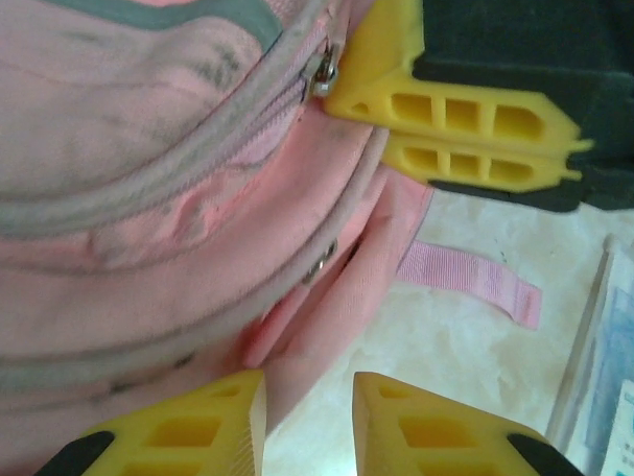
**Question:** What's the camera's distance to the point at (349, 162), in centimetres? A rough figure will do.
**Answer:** Looks like 12 cm.

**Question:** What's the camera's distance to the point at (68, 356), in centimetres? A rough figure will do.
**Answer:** Looks like 11 cm.

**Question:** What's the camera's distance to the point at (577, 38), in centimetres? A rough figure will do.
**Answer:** Looks like 7 cm.

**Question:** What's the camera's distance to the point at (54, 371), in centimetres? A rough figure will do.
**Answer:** Looks like 11 cm.

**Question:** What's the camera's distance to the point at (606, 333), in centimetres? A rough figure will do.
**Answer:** Looks like 26 cm.

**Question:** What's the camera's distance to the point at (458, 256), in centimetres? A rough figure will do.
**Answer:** Looks like 24 cm.

